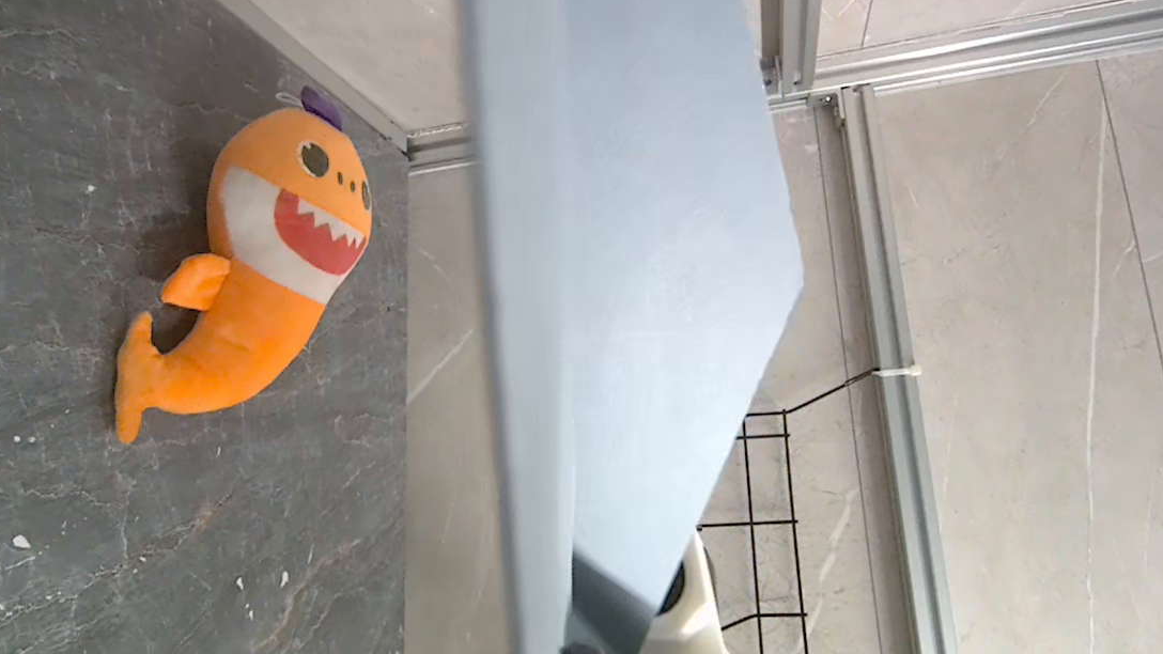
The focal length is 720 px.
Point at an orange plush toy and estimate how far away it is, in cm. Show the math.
Position in the image: (290, 193)
Edge pixels: (181, 413), (339, 110)
Span in the image = sqrt((339 - 181)**2 + (413 - 110)**2) = 342 px
True span ~ 21.7 cm
Distance from the camera = focal length * true span / span in the image = 720 * 21.7 / 342 = 45.7 cm
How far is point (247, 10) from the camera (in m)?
0.580
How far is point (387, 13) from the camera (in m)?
0.612
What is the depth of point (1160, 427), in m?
0.609
